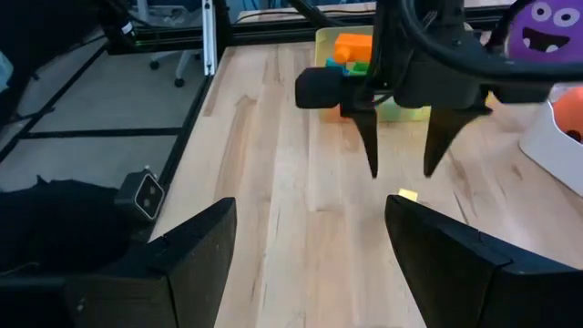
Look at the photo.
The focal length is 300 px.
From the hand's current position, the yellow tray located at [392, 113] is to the right.
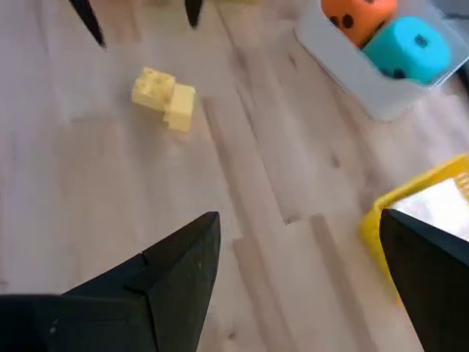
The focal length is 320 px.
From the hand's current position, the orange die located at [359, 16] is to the right.
